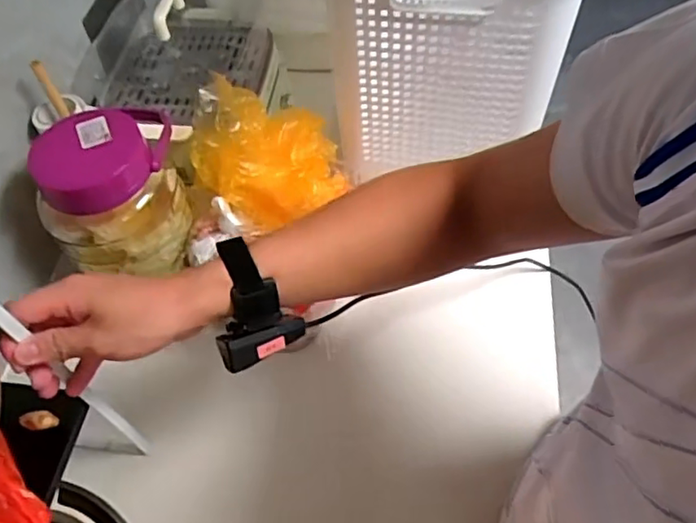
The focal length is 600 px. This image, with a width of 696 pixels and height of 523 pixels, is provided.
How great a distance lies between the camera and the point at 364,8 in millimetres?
603

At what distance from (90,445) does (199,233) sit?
0.262 m

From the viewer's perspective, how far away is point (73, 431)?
1.765 ft

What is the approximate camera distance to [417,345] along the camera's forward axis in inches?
27.75

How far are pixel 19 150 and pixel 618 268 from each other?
678 millimetres

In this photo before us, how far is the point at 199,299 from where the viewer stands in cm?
44.3

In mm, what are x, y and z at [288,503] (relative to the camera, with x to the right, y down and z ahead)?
(-67, 272, 684)

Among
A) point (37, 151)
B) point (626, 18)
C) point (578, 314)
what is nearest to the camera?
point (37, 151)

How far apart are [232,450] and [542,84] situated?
1.734 feet

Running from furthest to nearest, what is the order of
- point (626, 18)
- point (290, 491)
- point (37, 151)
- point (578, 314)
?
point (626, 18)
point (578, 314)
point (290, 491)
point (37, 151)

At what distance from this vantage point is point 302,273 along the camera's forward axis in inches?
18.24

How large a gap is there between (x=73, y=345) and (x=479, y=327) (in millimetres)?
448

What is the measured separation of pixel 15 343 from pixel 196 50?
597 mm

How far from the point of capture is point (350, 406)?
689mm

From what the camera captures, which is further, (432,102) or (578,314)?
(578,314)

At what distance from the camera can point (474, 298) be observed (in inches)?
27.90

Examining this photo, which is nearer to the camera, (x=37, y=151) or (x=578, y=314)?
(x=37, y=151)

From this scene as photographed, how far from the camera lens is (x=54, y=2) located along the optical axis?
770 millimetres

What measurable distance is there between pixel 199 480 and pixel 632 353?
514mm

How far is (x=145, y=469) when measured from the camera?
65.4cm

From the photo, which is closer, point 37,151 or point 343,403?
point 37,151

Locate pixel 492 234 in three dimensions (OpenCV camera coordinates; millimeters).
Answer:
(108, -20, 451)

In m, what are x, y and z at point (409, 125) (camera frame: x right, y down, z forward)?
(0.074, -0.163, 0.718)
